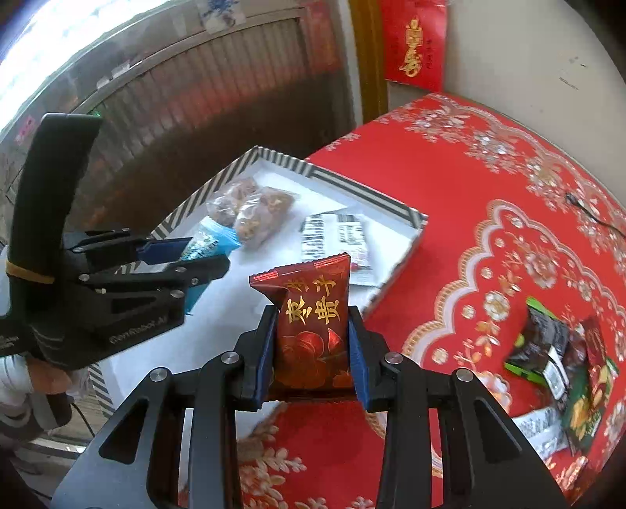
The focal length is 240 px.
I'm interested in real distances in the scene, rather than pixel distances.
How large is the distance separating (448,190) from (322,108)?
42.1 cm

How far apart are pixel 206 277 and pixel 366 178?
0.665 ft

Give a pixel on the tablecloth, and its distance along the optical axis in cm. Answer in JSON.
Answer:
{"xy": [469, 176], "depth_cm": 23.9}

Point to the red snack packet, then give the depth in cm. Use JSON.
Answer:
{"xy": [313, 321], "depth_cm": 10.1}

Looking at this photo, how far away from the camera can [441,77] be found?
0.360 metres

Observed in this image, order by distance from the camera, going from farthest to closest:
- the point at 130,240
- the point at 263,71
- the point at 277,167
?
the point at 263,71 > the point at 277,167 > the point at 130,240

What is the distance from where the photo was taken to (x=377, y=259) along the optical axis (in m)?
0.196

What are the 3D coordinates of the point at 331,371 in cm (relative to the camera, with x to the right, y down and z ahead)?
(0.9, 4.9, 9.4)

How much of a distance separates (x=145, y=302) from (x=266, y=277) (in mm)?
63

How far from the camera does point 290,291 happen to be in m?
0.108

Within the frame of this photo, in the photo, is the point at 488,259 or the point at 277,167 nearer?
the point at 488,259

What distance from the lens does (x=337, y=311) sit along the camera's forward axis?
10.3 cm

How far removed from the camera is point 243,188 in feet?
0.742

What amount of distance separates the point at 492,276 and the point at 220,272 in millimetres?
230

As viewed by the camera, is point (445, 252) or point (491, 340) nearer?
point (491, 340)

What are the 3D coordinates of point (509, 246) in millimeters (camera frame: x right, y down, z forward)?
(200, -10, 181)

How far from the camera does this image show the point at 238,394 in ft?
0.211

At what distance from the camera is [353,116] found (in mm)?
576

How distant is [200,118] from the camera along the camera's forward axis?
1.104 feet
